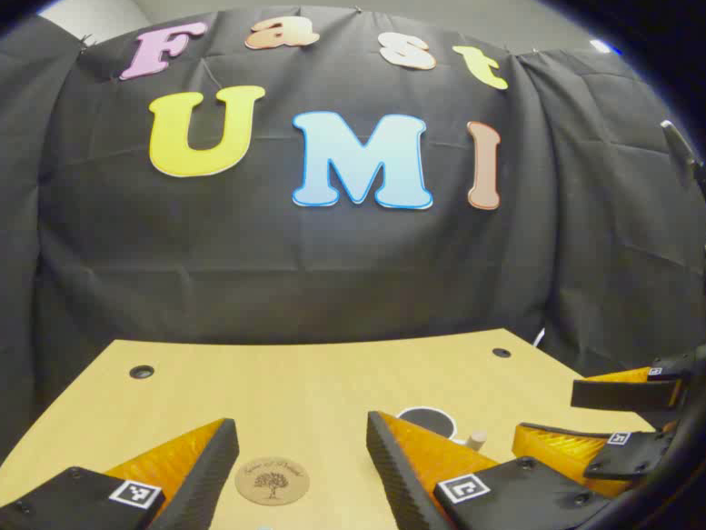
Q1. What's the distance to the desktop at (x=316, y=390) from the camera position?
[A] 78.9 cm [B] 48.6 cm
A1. [B]

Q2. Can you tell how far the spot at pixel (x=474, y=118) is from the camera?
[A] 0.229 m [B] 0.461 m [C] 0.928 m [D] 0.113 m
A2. [C]

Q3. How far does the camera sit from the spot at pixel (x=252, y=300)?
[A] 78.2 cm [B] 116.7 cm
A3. [A]

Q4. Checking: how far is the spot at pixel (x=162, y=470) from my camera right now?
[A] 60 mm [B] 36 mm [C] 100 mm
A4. [A]

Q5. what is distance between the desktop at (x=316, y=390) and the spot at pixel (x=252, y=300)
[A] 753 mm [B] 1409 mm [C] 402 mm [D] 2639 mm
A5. [C]

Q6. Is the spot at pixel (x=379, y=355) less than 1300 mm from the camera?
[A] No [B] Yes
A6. [B]

